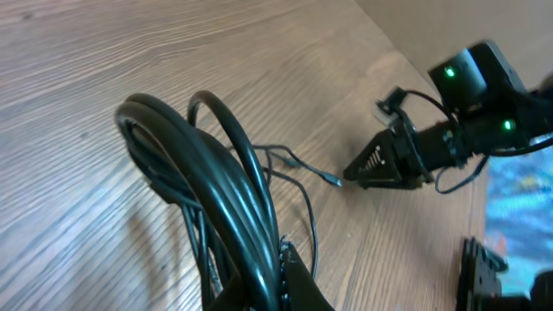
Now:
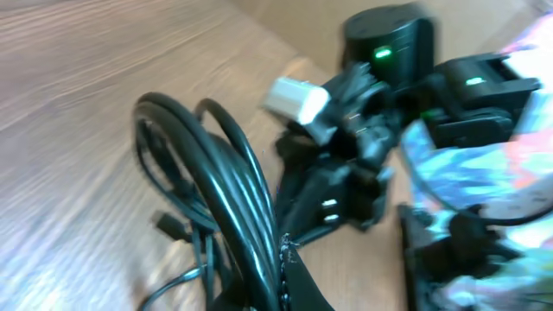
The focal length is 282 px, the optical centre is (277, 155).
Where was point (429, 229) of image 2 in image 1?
[498, 276]
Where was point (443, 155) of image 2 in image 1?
[531, 197]
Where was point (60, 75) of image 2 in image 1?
[166, 25]
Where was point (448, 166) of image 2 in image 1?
[533, 210]
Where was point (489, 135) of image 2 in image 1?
moved
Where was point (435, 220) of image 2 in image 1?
[505, 267]
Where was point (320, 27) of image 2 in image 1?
[427, 22]
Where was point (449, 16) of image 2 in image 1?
out of view
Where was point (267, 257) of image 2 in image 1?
on the gripper
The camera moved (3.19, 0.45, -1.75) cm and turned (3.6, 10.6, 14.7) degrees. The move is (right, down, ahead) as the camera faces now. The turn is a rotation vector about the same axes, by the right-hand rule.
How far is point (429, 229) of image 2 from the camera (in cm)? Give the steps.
In image 1: (498, 276)
Lens distortion: small
Without the rotation = (498, 276) rotated by (-3.6, -10.6, -14.7) degrees = (450, 233)
Shift in x = 450 - 429 = 21 px
Pixels from centre = 450 - 277 = 173 px
Depth = (focal length × move right - pixels from centre × move ahead) / shift = (282 × 3.19 - 173 × (-1.75)) / 21 = (899.58 - (-302.75)) / 21 = 1202.33 / 21 = 57.3 cm
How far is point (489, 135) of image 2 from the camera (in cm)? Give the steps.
In image 1: it moved, so can't triangulate
Depth ≈ 22.2 cm
